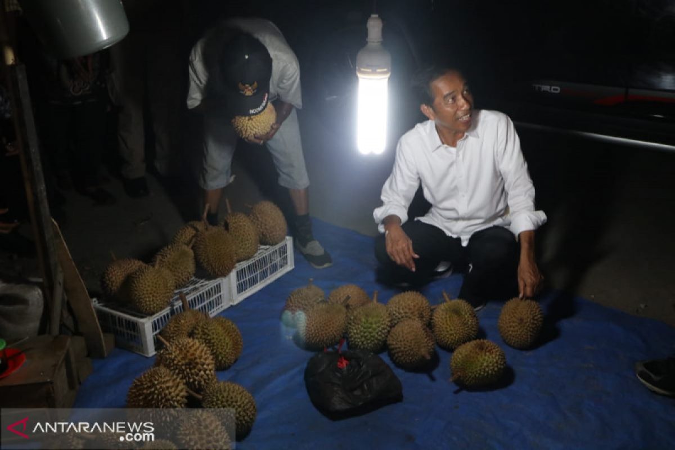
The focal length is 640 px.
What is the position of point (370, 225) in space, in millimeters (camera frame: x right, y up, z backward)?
(205, -2, -4012)

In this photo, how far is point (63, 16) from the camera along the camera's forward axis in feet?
6.39

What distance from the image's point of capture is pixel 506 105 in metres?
3.38

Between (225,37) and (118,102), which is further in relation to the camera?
(118,102)

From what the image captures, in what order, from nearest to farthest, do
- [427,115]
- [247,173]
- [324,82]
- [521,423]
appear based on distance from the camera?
1. [521,423]
2. [427,115]
3. [324,82]
4. [247,173]

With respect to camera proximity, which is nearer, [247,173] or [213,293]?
[213,293]

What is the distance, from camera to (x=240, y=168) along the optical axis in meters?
4.73

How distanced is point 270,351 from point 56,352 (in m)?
0.89

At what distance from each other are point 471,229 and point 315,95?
1.47 meters

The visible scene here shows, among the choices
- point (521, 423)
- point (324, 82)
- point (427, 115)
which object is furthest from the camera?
point (324, 82)

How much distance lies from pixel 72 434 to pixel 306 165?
283cm

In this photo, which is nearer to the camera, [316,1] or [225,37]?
[225,37]

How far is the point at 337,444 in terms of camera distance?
2.33 meters

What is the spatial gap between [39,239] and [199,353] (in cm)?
80

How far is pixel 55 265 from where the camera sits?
2.55 m

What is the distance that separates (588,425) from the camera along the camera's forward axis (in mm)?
2410

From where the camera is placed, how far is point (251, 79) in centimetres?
298

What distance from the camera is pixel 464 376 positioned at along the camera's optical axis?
8.33ft

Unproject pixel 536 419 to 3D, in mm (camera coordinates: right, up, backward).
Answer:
(757, -740, -2447)

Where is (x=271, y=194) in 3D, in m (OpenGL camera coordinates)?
(-0.45, 0.21, -4.46)

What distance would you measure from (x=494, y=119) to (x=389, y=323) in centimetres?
106

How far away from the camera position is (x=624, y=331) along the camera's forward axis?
2951 mm

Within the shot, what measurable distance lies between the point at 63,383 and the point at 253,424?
0.74 meters
